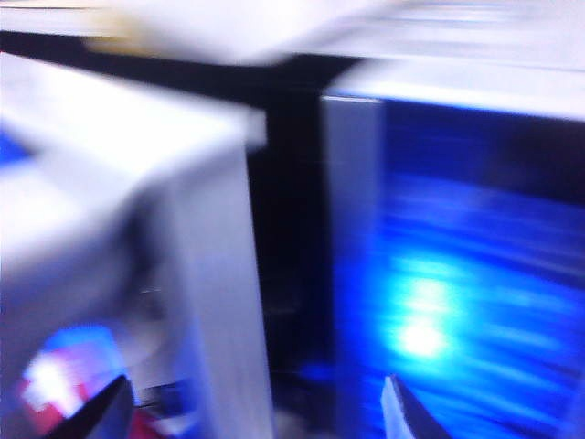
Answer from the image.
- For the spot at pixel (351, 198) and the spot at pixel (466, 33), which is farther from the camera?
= spot at pixel (466, 33)
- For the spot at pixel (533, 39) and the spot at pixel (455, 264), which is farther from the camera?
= spot at pixel (533, 39)
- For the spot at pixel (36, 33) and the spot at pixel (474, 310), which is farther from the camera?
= spot at pixel (36, 33)
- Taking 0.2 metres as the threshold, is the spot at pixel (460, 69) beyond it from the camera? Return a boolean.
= False
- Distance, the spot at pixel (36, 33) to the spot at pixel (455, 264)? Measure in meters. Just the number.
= 0.224
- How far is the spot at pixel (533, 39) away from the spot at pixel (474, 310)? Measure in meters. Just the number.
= 0.096
